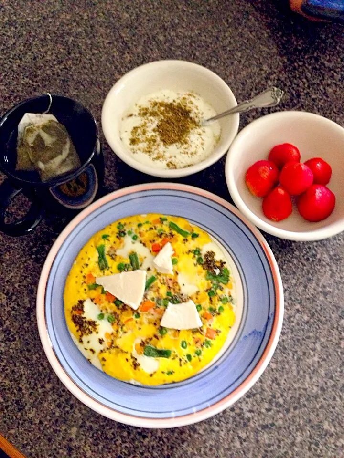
### how wide would u say the white bowl with yogurt located at [168, 118] is
Round it.
0.15 m

### will need to grip the omelette, how wide is it
Round it.
0.18 m

### Find the true width of the white bowl located at [173, 82]. Round it.
0.15 m

### How long is the white cheese triangle located at [125, 286], as best you can tell? Round it.
0.05 m

### Calculate the distance from the omelette located at [149, 299] to the tea bag located at [45, 146]. Round it.
0.19 m

